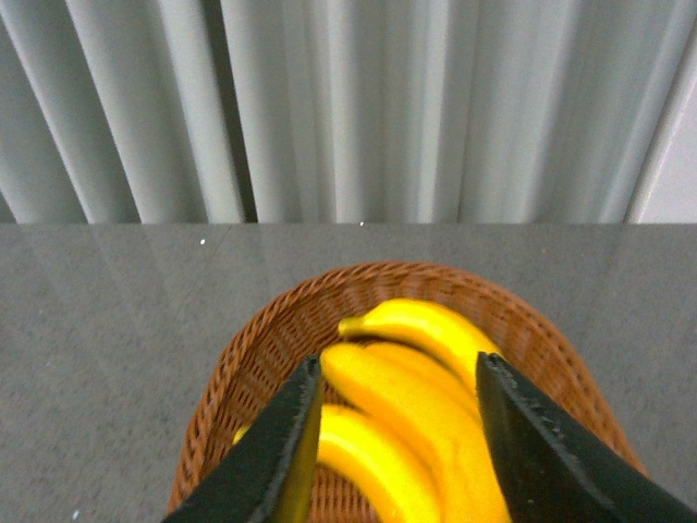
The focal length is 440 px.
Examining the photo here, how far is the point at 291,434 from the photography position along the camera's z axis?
0.236 feet

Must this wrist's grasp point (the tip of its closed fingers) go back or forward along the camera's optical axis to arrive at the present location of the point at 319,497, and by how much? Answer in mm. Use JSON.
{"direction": "forward", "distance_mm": 179}

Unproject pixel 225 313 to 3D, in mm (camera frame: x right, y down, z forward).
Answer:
(-129, 48, 452)

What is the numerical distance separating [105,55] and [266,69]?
186 millimetres

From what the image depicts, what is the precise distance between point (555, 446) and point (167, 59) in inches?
23.65

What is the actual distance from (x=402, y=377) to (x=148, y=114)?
48.8cm

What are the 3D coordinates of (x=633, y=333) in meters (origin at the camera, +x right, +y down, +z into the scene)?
(0.272, 0.064, 0.412)

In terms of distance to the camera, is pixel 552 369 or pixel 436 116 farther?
pixel 436 116

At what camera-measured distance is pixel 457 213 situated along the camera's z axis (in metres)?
0.627

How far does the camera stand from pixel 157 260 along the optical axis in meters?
0.542

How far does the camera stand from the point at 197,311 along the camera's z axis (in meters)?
0.456

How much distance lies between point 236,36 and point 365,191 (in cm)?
24.5

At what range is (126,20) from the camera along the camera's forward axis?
49.9 centimetres

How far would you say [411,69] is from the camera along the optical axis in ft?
1.723

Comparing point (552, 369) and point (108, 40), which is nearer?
point (552, 369)

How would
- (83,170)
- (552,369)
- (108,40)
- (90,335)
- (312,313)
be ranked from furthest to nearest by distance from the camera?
(83,170)
(108,40)
(90,335)
(312,313)
(552,369)

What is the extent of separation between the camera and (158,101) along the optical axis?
564 mm

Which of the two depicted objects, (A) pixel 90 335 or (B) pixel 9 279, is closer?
(A) pixel 90 335

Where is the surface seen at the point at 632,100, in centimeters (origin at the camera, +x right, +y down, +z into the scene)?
(34.3, -20.1, 52.0)

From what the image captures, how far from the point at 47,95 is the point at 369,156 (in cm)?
40.7

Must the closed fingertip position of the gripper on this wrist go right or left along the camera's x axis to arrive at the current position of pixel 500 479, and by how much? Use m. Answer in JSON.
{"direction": "right", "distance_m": 0.024}

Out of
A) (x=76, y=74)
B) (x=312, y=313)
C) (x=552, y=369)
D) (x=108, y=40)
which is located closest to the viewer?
(x=552, y=369)

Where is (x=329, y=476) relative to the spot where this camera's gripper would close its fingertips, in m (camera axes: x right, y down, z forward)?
(-0.021, 0.119, 0.192)

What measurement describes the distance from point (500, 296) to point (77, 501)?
345 mm

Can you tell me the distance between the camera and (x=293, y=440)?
7.1 centimetres

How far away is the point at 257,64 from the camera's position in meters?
0.505

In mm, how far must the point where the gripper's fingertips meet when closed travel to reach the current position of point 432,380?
220
